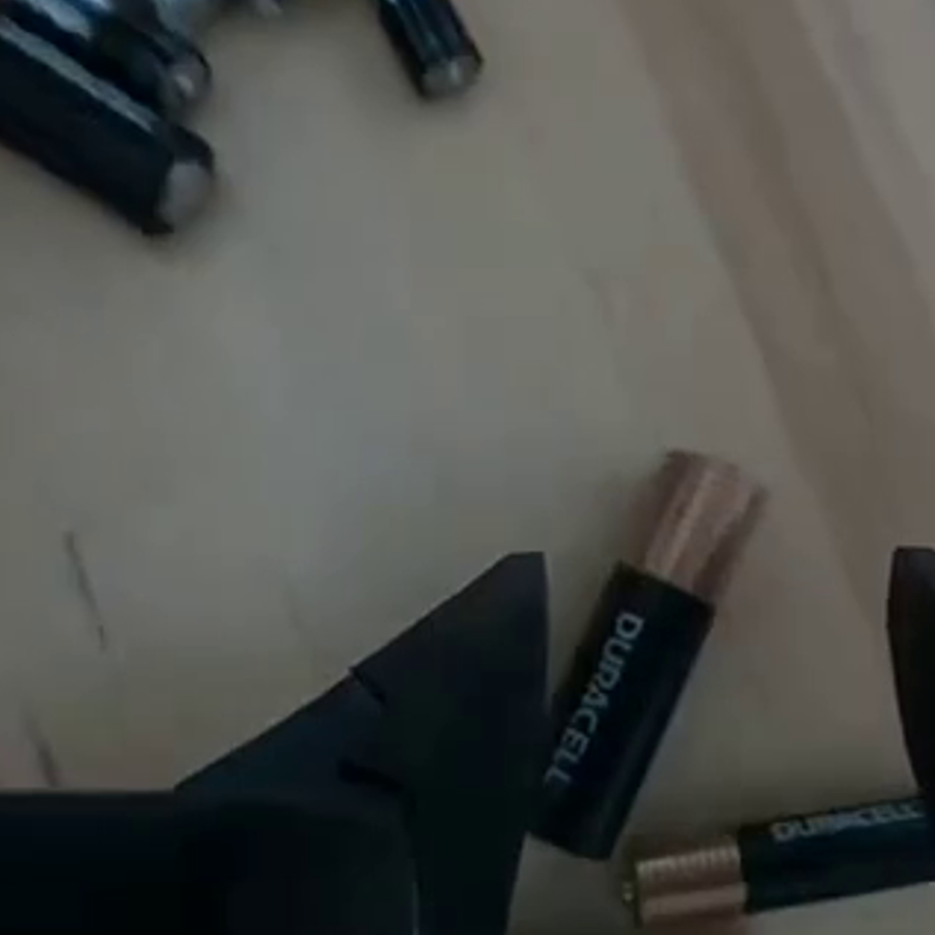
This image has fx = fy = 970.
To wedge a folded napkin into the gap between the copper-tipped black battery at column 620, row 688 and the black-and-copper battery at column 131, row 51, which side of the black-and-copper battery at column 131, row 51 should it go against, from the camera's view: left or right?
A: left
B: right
B

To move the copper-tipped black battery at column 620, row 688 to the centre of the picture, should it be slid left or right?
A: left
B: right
A

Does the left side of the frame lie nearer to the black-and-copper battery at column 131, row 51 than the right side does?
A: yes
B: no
A

